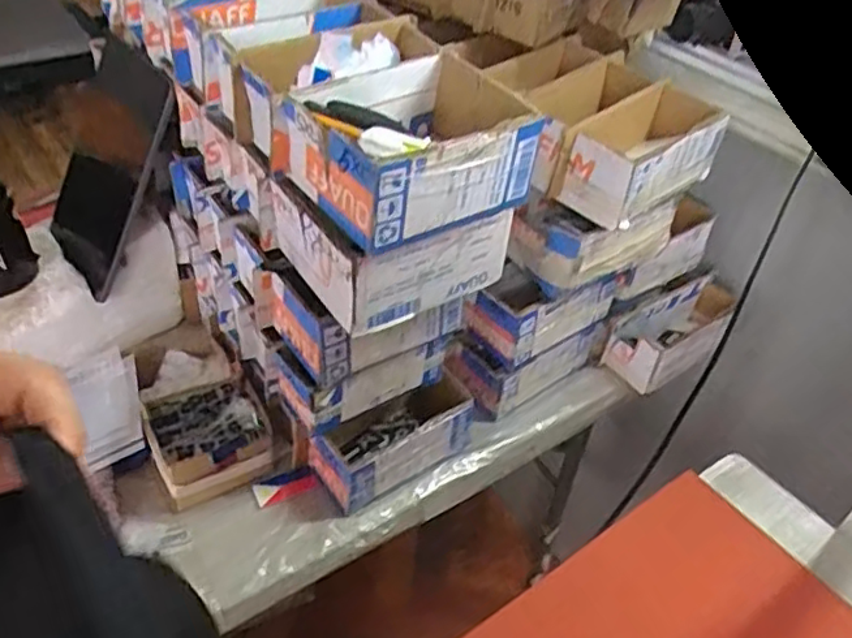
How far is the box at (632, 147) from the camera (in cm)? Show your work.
Edge pixels: (557, 201), (717, 108)
Physical size ≈ 18.4 cm
Size in the image = √((717 − 557)² + (201 − 108)²) = 185 px
Focal length ≈ 730 px
Distance from the camera = focal length × physical size / size in the image = 730 × 18.4 / 185 = 72.6 cm
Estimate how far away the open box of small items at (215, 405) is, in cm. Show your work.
Edge pixels: (173, 329), (241, 487)
Physical size ≈ 18.5 cm
Size in the image = √((241 − 173)² + (487 − 329)²) = 172 px
Distance from the camera = focal length × physical size / size in the image = 730 × 18.5 / 172 = 78.5 cm
